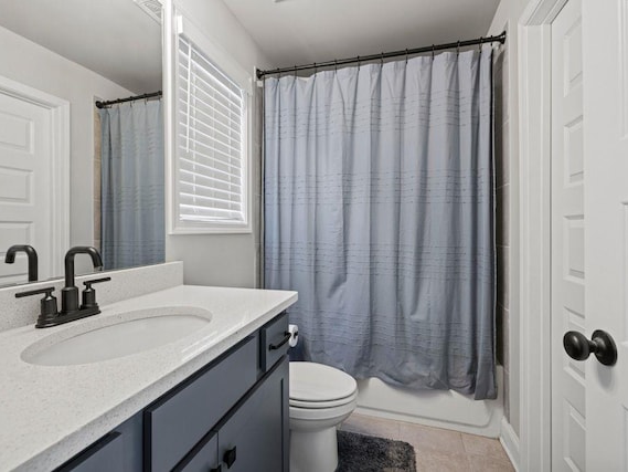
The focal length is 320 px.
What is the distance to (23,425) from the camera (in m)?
0.41

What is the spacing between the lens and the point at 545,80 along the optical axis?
4.46 feet

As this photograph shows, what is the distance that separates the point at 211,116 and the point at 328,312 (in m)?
1.32

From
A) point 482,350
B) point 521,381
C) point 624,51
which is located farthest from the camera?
point 482,350

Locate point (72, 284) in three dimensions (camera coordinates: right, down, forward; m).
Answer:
(-0.70, 0.14, 0.92)

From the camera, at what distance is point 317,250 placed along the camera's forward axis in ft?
6.69

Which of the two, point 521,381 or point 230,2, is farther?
point 230,2

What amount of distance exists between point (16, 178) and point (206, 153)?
92 cm

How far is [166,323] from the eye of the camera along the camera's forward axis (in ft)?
3.44

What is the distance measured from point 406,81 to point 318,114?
558mm

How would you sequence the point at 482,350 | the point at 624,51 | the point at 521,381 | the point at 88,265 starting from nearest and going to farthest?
the point at 624,51
the point at 88,265
the point at 521,381
the point at 482,350

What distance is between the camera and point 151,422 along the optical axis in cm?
54

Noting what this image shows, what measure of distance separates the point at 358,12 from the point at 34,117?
5.63 ft

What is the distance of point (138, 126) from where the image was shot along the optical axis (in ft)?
4.14

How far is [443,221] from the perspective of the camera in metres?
1.80

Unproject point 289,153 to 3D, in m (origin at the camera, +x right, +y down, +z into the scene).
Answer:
(-0.16, -0.54, 2.09)

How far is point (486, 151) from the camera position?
1.73 m

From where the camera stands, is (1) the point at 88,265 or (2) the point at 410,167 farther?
(2) the point at 410,167

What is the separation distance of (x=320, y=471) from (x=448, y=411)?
856 mm

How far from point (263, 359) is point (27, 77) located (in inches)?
40.5

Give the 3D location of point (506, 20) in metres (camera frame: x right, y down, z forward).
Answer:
(1.00, -1.12, 1.65)

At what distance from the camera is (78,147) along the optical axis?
1012 millimetres

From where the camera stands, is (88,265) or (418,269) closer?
(88,265)
